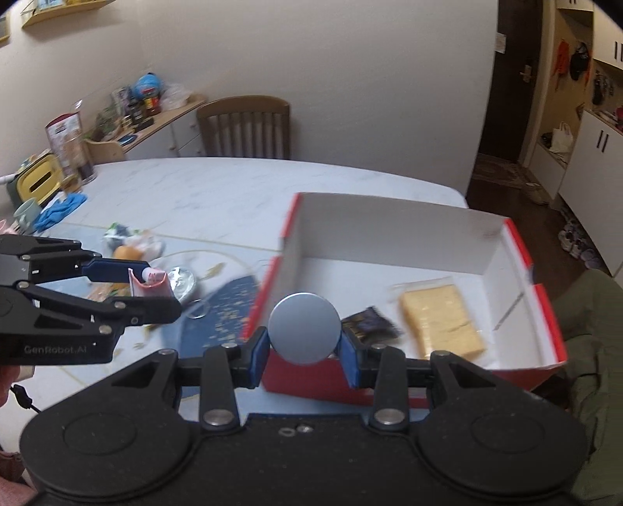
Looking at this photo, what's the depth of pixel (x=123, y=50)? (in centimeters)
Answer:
85.8
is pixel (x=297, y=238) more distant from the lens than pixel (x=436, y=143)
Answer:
No
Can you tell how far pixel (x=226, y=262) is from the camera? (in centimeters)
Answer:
41.4
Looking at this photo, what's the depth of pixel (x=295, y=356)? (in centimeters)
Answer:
13.2
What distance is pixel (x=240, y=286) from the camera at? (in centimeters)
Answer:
38.0
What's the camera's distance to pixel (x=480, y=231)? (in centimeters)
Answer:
32.3
